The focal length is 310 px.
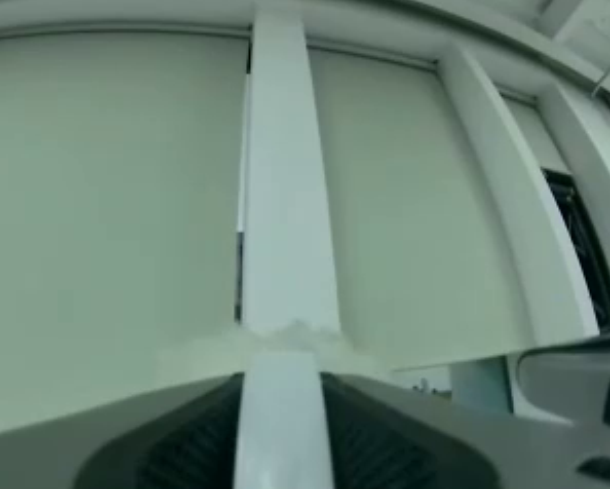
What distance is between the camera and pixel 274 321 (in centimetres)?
61.8

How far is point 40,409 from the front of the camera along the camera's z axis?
525mm

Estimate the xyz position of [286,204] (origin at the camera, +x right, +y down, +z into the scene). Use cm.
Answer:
(-4.4, -9.6, 73.7)

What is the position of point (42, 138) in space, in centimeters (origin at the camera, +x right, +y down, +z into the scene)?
(-86.2, -34.1, 78.4)

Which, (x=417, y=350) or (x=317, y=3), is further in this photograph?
(x=317, y=3)

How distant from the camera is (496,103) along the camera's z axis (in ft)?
3.825

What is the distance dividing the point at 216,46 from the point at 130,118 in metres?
0.544

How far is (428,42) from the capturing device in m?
1.367

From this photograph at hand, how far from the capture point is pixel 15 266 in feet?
2.050

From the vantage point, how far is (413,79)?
1400 millimetres

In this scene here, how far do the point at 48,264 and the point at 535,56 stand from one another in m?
2.735

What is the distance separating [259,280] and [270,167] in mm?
302

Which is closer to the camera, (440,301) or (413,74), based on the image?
(440,301)

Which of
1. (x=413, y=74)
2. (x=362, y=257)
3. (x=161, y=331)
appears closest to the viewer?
(x=161, y=331)

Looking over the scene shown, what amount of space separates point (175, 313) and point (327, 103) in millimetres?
947

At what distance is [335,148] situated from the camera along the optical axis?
1.063 m

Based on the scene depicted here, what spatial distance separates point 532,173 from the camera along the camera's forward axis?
1.017 meters

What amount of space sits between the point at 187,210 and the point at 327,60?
38.98 inches

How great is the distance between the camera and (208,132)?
950mm

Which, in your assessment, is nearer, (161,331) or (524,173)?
(161,331)

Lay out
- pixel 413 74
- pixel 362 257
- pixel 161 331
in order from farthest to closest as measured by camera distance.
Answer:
1. pixel 413 74
2. pixel 362 257
3. pixel 161 331

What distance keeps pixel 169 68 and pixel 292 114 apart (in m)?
0.598

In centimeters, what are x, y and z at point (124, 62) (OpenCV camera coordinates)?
(-71.6, -72.4, 99.9)
